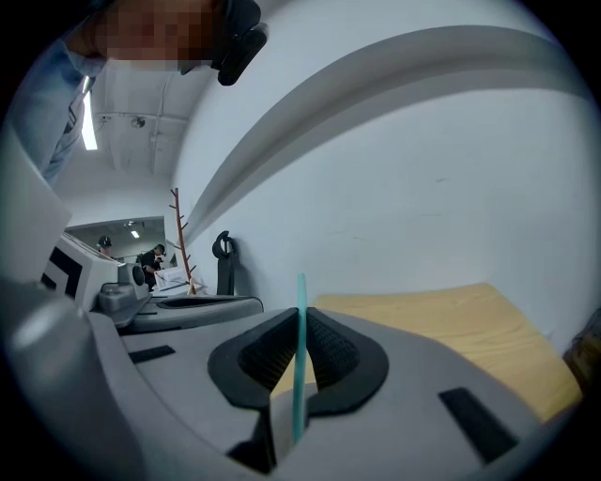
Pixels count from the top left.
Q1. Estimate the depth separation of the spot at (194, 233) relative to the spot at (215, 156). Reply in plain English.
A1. Behind the spot at (215, 156), at a greater camera distance, sits the spot at (194, 233), by 98 cm.

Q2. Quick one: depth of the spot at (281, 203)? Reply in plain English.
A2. The depth of the spot at (281, 203) is 66 cm.

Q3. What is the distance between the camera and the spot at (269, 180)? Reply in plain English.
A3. From the lens, the spot at (269, 180) is about 69 cm away.

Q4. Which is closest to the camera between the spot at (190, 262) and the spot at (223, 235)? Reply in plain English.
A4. Comparing the spot at (190, 262) with the spot at (223, 235), the nearer to the camera is the spot at (223, 235).

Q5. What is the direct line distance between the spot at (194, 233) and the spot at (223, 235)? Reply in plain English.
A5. The spot at (223, 235) lies at a distance from the spot at (194, 233) of about 131 cm.

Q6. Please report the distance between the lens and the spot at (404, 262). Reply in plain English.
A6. In this image, the depth of the spot at (404, 262) is roughly 38 cm.

